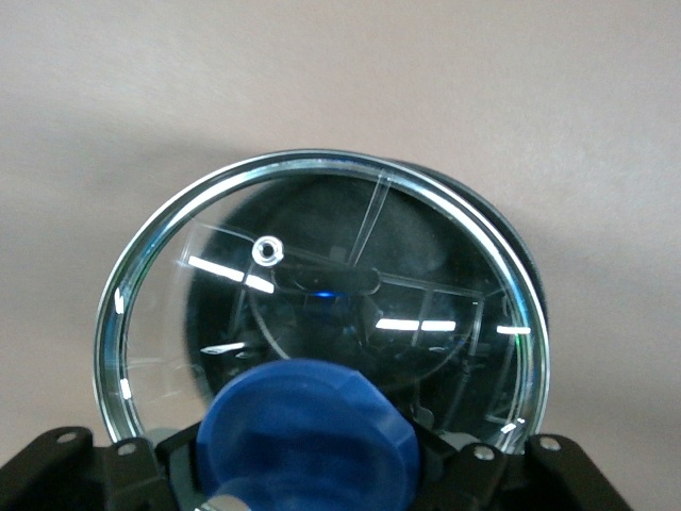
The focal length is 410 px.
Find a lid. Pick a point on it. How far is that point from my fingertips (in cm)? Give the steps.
Where the fingertips would meet: at (317, 416), depth ≈ 16.4 cm
Lid: at (363, 263), depth ≈ 24.9 cm
Ahead = object depth − fingertip depth = 24.9 − 16.4 = 8.5 cm
Right of the fingertips ≈ 2.2 cm
Down from the fingertips ≈ -6.0 cm
Straight-line distance = √(ahead² + right² + down²) = √(8.5² + 2.2² + (-6.0)²) = 10.6 cm
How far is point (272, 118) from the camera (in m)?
0.249
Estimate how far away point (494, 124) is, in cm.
24.2
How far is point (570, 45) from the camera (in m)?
0.230
